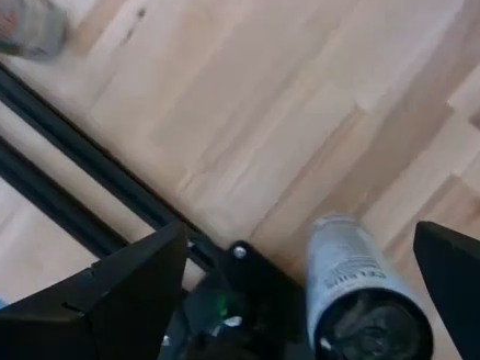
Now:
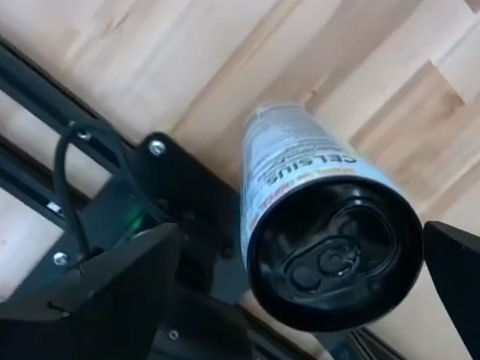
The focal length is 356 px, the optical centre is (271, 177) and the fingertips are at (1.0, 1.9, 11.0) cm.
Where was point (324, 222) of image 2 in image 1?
[364, 316]
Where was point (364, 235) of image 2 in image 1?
[391, 327]
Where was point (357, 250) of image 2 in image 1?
[387, 338]
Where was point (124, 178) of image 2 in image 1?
[216, 276]
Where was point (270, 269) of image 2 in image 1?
[324, 347]
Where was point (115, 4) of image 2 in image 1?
[212, 151]
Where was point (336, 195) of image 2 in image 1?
[372, 300]
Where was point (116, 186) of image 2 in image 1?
[209, 281]
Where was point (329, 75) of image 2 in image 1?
[370, 191]
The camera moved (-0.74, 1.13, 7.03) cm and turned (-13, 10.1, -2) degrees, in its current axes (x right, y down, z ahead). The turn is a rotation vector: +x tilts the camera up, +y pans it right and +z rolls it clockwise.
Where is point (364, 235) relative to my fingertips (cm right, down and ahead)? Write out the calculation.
Match in image 1: (391, 327)
Lens distortion: small
Without the rotation = (391, 327) rotated by (13, -10.1, 2) degrees = (315, 237)
Parallax in x = 315 - 364 = -49 px
Pixels from centre = 315 - 271 = 44 px
Depth = (focal length × move right - pixels from centre × move ahead) / parallax = (356 × (-0.74) - 44 × 7.03) / (-49) = (-263.44 - 309.32) / (-49) = -572.76 / (-49) = 11.7 cm
Right of the camera = (x - centre x) × depth / focal length = (364 - 271) × 11.7 / 356 = 3.1 cm
Down from the camera = (y - centre y) × depth / focal length = (235 - 177) × 11.7 / 356 = 1.9 cm
Offset = (right, down, depth) - fingertips = (3.1, 1.9, 11.7) - (1.0, 1.9, 11.0) = (2.1, 0.0, 0.7) cm
Between the fingers? maybe
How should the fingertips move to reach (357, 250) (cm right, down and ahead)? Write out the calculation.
Match in image 1: (387, 338)
Lens distortion: small
Without the rotation = (387, 338) rotated by (13, -10.1, 2) degrees = (311, 247)
Parallax in x = 311 - 357 = -46 px
Pixels from centre = 311 - 271 = 40 px
Depth = (focal length × move right - pixels from centre × move ahead) / parallax = (356 × (-0.74) - 40 × 7.03) / (-46) = (-263.44 - 281.2) / (-46) = -544.64 / (-46) = 11.8 cm
Right of the camera = (x - centre x) × depth / focal length = (357 - 271) × 11.8 / 356 = 2.9 cm
Down from the camera = (y - centre y) × depth / focal length = (250 - 177) × 11.8 / 356 = 2.4 cm
Offset = (right, down, depth) - fingertips = (2.9, 2.4, 11.8) - (1.0, 1.9, 11.0) = (1.9, 0.5, 0.8) cm
Between the fingers? maybe
